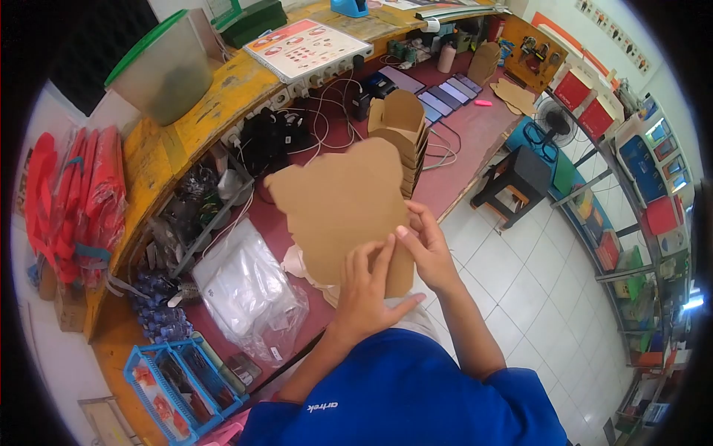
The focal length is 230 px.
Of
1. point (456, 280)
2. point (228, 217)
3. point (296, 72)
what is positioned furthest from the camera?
point (228, 217)

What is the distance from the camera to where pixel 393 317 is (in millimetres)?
316

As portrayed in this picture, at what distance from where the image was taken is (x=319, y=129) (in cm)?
80.7

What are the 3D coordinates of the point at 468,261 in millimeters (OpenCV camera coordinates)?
(725, 180, 1419)

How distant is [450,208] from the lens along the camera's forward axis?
2.396 feet

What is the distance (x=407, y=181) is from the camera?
0.540 metres

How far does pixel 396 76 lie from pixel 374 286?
3.186 ft

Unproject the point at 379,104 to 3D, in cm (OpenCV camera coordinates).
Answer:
(4.0, -27.5, 42.5)

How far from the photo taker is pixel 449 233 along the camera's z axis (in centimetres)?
152.4

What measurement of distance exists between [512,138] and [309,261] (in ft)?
6.402

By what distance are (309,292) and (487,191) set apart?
1349mm

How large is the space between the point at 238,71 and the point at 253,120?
1.157ft

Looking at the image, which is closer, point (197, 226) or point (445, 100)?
point (197, 226)

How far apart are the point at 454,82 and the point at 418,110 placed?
0.752m

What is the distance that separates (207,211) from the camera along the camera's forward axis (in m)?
0.658

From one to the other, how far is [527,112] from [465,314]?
118.6cm

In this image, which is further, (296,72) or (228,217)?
(228,217)

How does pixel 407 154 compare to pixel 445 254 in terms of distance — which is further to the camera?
pixel 407 154

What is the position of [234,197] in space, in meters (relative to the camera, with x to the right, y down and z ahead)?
(-0.431, -0.125, 0.686)

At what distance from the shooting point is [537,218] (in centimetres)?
145.9

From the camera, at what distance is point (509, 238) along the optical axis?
1.419 metres

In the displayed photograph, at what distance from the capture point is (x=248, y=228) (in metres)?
0.706

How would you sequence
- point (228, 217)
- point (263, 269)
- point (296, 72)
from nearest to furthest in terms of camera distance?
point (296, 72) → point (263, 269) → point (228, 217)
